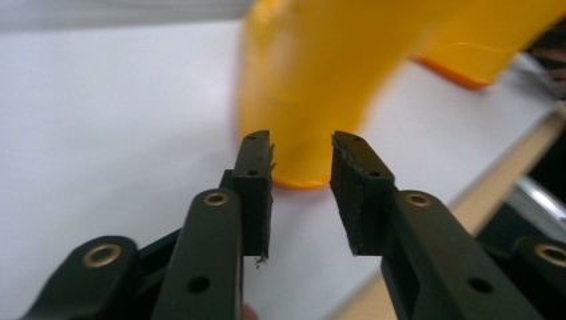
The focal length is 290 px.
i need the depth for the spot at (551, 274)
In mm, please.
56 mm

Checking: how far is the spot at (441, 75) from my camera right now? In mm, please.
322 mm

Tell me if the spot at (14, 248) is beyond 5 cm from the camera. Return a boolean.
true

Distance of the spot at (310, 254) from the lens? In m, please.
0.144 m

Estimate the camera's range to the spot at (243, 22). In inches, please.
10.1 in

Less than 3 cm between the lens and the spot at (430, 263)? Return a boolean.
false

